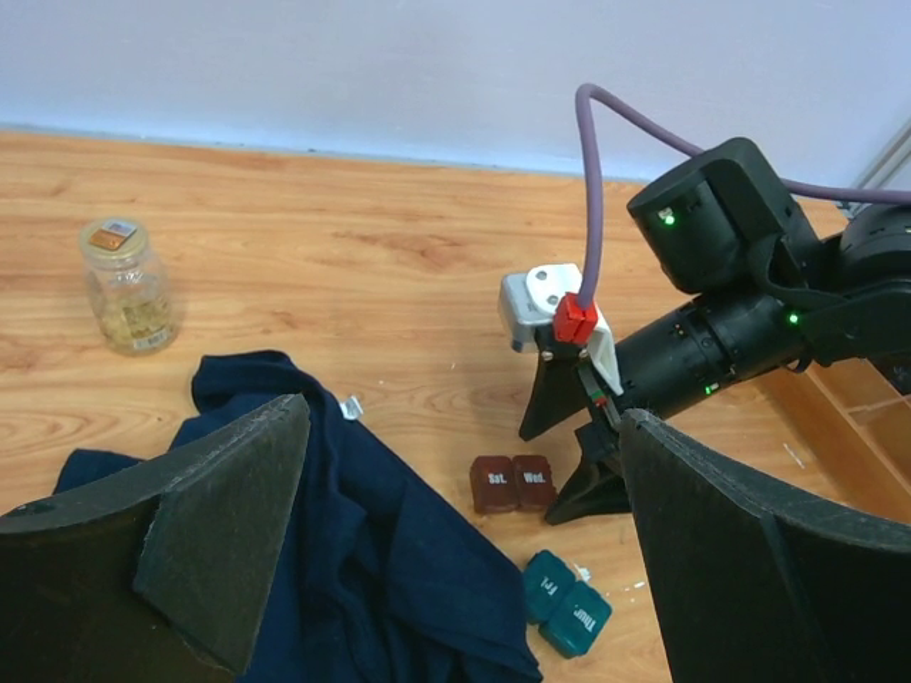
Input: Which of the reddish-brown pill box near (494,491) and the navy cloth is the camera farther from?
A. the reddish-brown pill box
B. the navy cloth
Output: A
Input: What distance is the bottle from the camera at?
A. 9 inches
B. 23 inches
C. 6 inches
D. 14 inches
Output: D
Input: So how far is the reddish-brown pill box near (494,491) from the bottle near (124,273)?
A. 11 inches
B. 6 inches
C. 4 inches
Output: A
